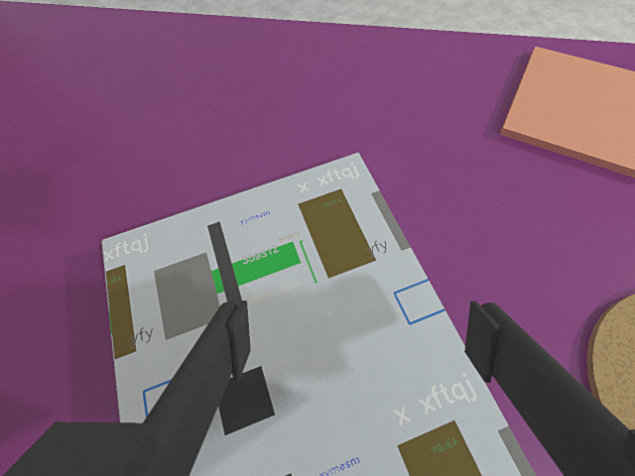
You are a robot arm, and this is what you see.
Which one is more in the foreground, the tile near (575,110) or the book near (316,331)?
book
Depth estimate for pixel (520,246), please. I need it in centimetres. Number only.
17.7
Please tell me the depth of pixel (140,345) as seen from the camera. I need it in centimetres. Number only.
15.4
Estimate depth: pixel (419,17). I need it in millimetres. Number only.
1362
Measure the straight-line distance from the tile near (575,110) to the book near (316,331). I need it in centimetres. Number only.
20.6
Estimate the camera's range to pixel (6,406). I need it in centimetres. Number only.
15.8
